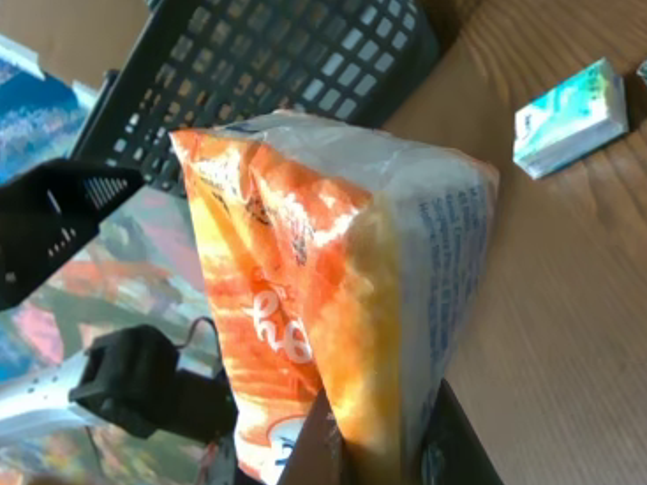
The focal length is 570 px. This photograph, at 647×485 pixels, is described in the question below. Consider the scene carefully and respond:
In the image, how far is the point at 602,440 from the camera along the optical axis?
27.1cm

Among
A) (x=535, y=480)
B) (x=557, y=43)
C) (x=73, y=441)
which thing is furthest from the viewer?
(x=73, y=441)

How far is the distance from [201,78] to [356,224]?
0.577 meters

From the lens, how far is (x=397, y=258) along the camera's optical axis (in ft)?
0.222

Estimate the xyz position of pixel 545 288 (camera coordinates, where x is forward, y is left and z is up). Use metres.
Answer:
(0.345, -0.138, -0.028)

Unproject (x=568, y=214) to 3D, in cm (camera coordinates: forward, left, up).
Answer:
(35.4, -15.7, 1.8)

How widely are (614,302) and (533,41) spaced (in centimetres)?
27.3

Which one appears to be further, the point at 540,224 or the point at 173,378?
the point at 173,378

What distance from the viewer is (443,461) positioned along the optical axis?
67mm

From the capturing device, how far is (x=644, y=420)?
0.257 meters

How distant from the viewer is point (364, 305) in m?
0.068

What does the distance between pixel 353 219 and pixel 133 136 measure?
630 millimetres

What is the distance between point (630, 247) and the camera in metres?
0.303

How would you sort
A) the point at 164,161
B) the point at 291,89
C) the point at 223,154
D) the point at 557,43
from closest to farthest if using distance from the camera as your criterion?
the point at 223,154 < the point at 557,43 < the point at 291,89 < the point at 164,161

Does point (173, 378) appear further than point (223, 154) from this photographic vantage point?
Yes

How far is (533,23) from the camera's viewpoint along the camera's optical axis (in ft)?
1.600

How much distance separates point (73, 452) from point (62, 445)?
0.115ft

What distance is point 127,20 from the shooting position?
0.929 m

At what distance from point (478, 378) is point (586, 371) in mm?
80

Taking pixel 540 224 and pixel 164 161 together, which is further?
pixel 164 161

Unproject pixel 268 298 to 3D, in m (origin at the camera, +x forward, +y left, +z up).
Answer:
(0.097, 0.009, -0.009)

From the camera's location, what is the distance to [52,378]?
59.2cm

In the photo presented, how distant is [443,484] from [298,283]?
3.0cm
